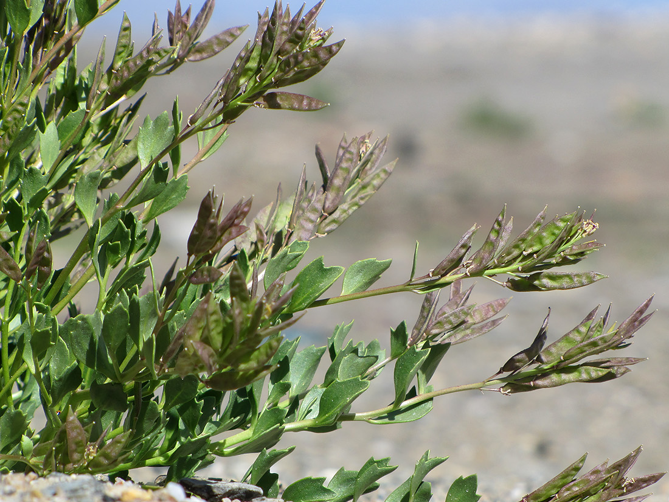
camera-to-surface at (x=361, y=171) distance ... 22 centimeters.
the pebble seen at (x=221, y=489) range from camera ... 21 centimeters.
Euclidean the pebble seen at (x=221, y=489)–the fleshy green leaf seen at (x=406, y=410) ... 4 centimeters.
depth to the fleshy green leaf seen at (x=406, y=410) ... 21 centimeters.
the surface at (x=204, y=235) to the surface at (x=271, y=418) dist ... 4 centimeters.
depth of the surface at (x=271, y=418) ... 19 centimeters.
